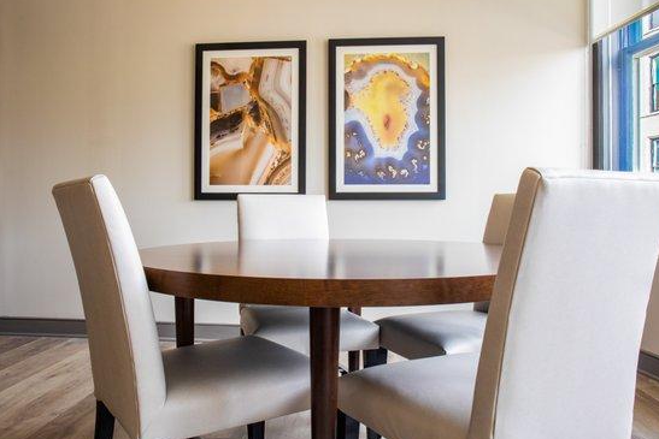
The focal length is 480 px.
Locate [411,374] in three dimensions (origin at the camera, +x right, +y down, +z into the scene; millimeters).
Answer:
(177, 334, 1037)

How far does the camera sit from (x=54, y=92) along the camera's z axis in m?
3.27

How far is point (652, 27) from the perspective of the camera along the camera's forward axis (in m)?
2.46

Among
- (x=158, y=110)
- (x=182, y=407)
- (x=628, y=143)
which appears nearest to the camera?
(x=182, y=407)

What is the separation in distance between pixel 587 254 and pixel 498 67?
254 cm

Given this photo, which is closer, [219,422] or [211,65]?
[219,422]

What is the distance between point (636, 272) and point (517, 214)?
0.29m

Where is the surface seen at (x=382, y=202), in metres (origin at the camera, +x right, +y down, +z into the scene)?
(0.34, -0.11, 3.04)

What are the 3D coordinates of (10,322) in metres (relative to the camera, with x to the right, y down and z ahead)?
(-2.13, 0.69, 3.27)

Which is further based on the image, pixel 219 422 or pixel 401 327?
pixel 401 327

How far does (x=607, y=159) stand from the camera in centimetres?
280

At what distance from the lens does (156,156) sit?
318cm

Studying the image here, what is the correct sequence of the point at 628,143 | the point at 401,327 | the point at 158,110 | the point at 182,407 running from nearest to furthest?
1. the point at 182,407
2. the point at 401,327
3. the point at 628,143
4. the point at 158,110

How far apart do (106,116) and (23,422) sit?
6.50 feet

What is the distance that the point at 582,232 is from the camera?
726mm

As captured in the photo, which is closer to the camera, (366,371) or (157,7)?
(366,371)

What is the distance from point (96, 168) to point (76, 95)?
1.68 feet

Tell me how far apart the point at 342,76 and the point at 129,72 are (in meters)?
1.42

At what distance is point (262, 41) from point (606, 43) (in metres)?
2.10

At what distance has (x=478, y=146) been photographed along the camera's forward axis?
2.99 metres

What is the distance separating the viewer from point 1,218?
10.8 feet

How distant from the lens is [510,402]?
0.74m

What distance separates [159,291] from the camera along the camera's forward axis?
1.04 m
